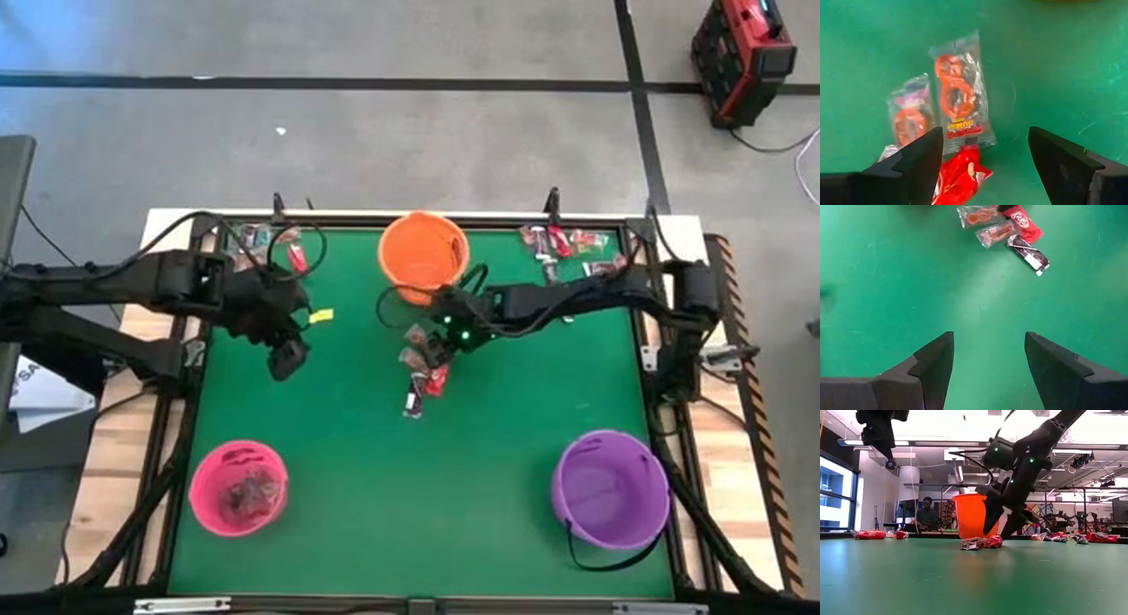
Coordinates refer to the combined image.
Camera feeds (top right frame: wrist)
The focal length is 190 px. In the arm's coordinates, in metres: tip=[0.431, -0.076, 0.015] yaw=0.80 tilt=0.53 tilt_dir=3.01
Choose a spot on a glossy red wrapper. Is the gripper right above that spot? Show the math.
Glossy red wrapper: pixel (957, 180)
Spot straight below the gripper: (993, 132)
Error right in the picture: about -0.019 m
Error up in the picture: about -0.028 m
Picture right, in the arm's axes = (cos(yaw), sin(yaw)) = (cos(0.80), sin(0.80)) = (0.697, 0.717)
Picture up, in the arm's axes = (-sin(yaw), cos(yaw)) = (-0.717, 0.697)
Move = error right * picture right + error up * picture up = -0.019 * (0.697, 0.717) + (-0.028) * (-0.717, 0.697) = (0.007, -0.033) m
Goal = tip + move = (0.431, -0.076) + (0.007, -0.033) = (0.438, -0.109) m
Distance to move = sqrt(0.007^2 + (-0.033)^2) = 0.034 m
Lined up (within 0.02 m)? 0.034 >= 0.02, so no
